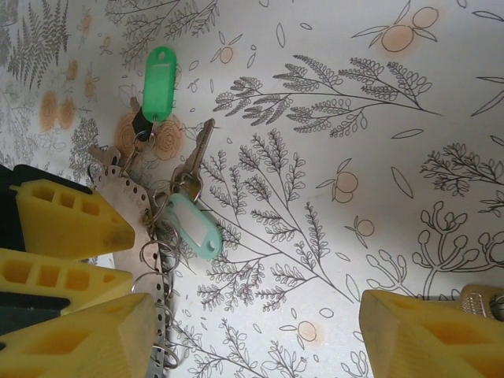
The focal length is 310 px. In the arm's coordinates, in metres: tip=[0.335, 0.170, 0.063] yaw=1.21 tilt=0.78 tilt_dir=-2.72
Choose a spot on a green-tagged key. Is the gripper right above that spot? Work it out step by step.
Green-tagged key: pixel (157, 75)
Where the gripper would land: (324, 276)
Error right in the picture ≈ -0.104 m
Error up in the picture ≈ 0.118 m
Picture right, in the arm's axes = (cos(yaw), sin(yaw)) = (cos(1.21), sin(1.21)) = (0.353, 0.936)
Picture up, in the arm's axes = (-sin(yaw), cos(yaw)) = (-0.936, 0.353)
Move = error right × picture right + error up × picture up = -0.104 × (0.353, 0.936) + 0.118 × (-0.936, 0.353) = (-0.147, -0.056) m
New position = tip + move = (0.335, 0.170) + (-0.147, -0.056) = (0.188, 0.114) m
Distance to move = √((-0.147)² + (-0.056)²) = 0.157 m
Lined up (within 0.02 m)? 0.157 ≥ 0.02, so no
